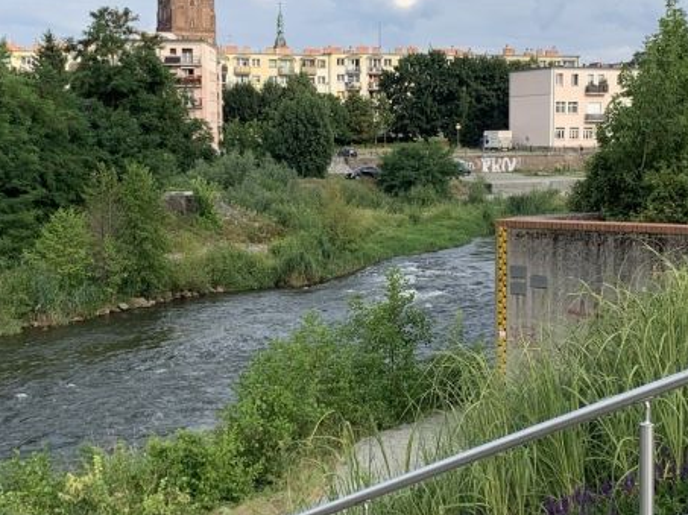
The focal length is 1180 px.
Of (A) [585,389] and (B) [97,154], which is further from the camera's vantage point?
(B) [97,154]

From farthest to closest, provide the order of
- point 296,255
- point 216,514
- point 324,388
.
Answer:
1. point 296,255
2. point 324,388
3. point 216,514

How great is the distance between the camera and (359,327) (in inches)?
681

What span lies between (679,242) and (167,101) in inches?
1636

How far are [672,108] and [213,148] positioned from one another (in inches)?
1655

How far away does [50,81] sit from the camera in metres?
49.1

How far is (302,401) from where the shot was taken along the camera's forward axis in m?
15.2

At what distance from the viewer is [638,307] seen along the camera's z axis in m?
8.05

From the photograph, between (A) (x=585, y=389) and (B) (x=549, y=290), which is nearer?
(A) (x=585, y=389)

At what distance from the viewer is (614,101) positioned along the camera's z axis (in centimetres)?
2133

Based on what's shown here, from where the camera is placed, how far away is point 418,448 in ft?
25.8

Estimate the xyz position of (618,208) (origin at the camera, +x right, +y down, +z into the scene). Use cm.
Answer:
(471, -83, 2007)

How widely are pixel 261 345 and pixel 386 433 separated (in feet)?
44.9

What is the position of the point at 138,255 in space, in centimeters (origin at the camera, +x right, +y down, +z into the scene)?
(-629, -5, 3670)

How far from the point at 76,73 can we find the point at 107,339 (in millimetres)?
25010

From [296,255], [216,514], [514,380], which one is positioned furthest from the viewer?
[296,255]

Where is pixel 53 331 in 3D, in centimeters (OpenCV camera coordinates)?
(-773, 199, 3195)

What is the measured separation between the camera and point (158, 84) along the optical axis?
5348 centimetres

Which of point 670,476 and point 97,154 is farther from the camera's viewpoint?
point 97,154

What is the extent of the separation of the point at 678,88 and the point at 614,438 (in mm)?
14695

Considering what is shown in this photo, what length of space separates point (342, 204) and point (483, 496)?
4676 cm

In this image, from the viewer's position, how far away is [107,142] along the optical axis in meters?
49.8

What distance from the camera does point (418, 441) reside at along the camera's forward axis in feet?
26.2
